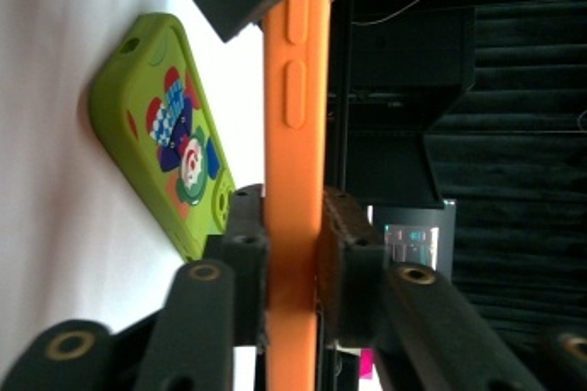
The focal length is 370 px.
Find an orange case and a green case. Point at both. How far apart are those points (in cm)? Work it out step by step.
Orange case: pixel (298, 19), depth ≈ 6.9 cm
Green case: pixel (152, 123), depth ≈ 16.1 cm
Offset in the image plane ≈ 5.2 cm
Depth offset = 16.1 − 6.9 = 9.2 cm
Straight-line distance = √(offset in the image plane² + depth offset²) = √(5.2² + 9.2²) = 10.6 cm
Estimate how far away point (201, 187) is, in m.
0.220
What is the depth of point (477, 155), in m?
1.818
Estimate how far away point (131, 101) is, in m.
0.145
